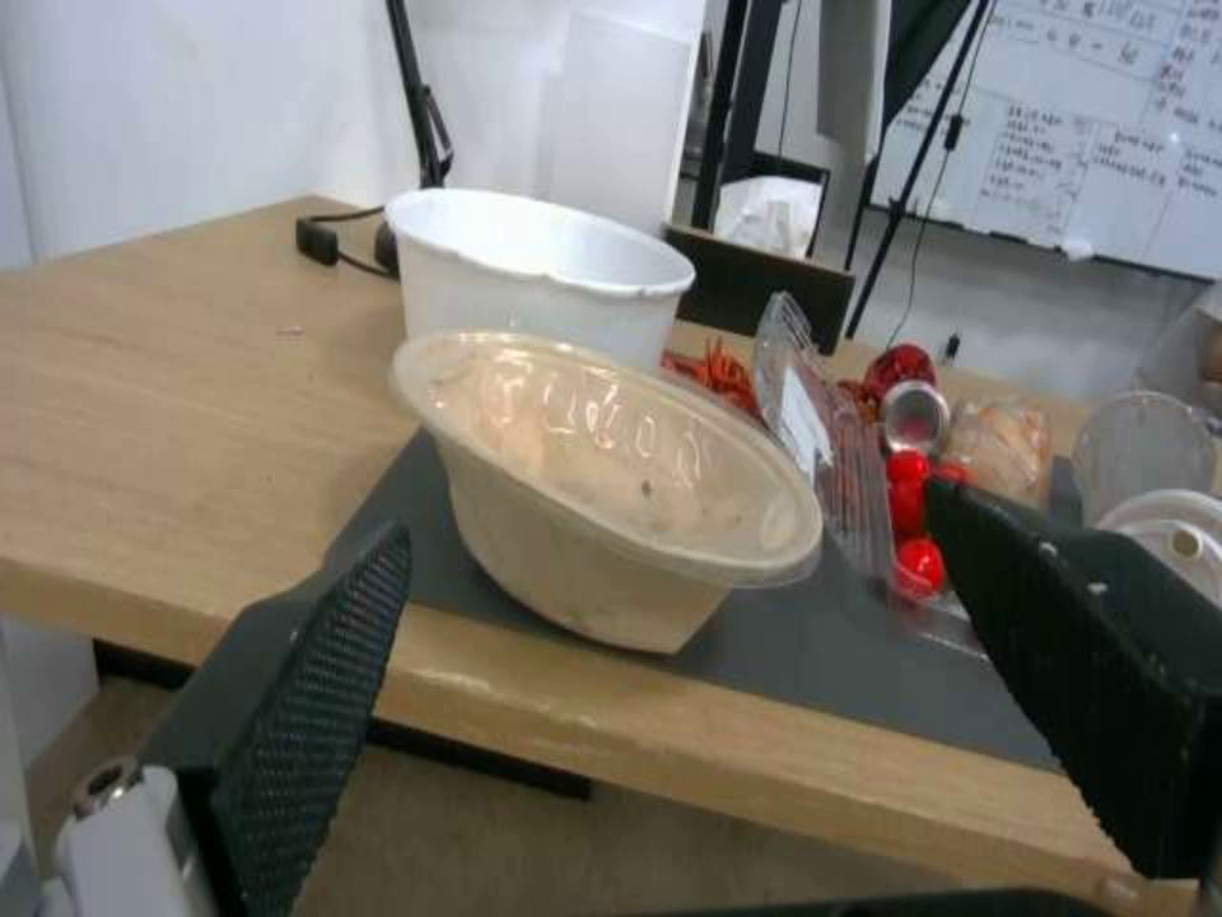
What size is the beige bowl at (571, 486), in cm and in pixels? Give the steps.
Real size: about 14.1 cm
Opposite edges: (431, 431), (800, 576)
Size in the image = sqrt((800 - 431)^2 + (576 - 431)^2) = 396 px
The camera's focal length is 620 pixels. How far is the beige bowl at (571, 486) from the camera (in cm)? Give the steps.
Distance from the camera = focal length * real size / size in the image = 620 * 14.1 / 396 = 22.1 cm
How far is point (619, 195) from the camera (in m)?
0.747
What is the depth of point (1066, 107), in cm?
222.2
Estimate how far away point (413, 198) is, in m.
0.442
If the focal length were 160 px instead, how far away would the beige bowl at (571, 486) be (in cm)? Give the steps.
Distance from the camera = focal length * real size / size in the image = 160 * 14.1 / 396 = 5.7 cm
